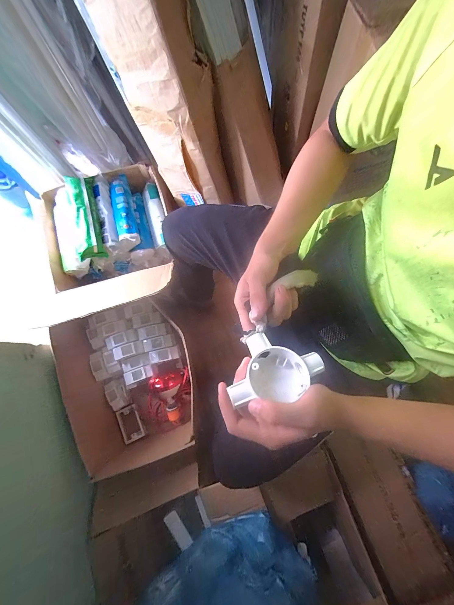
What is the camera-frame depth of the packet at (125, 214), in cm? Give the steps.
Edges: (121, 175), (135, 245)
Real size across the line of sight ≈ 26.6 cm
Apparent size = √((135 − 121)² + (245 − 175)²) = 71 px
Focal length ≈ 240 px
Distance = focal length × real size ÷ apparent size = 240 × 26.6 ÷ 71 = 89.9 cm
